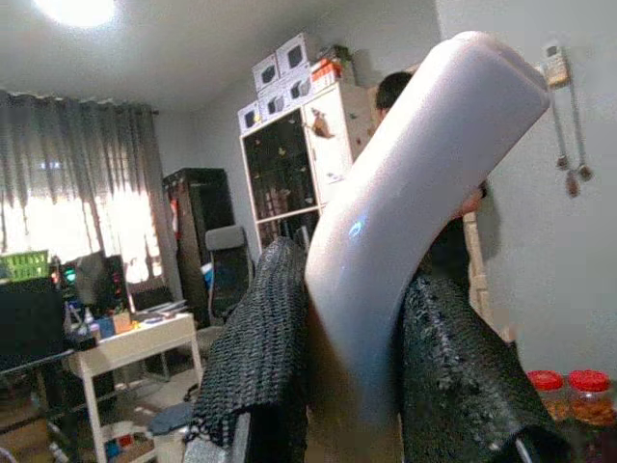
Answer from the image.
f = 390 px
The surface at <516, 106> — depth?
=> roughly 7.6 cm
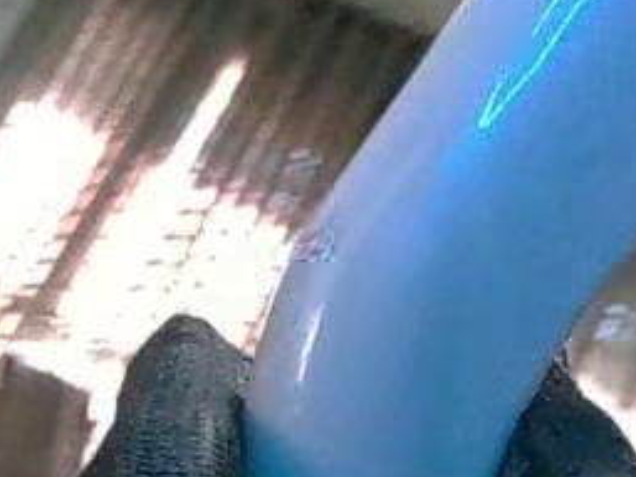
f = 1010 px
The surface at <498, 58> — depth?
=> roughly 7.7 cm
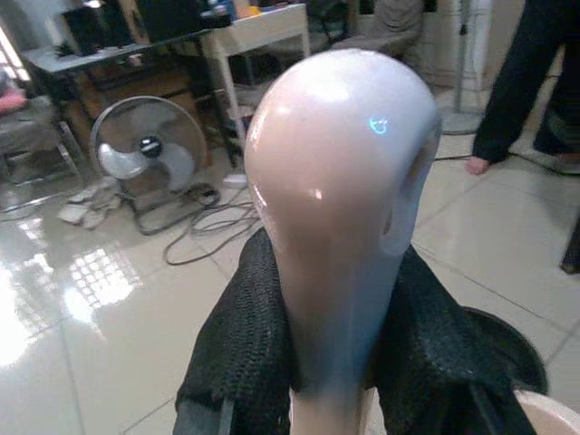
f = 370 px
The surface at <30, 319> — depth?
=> roughly 117.2 cm
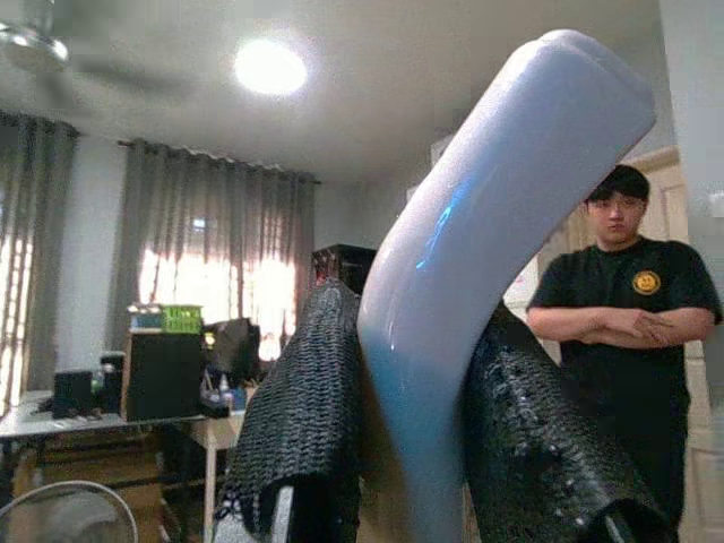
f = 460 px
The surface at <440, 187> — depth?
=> roughly 7.6 cm
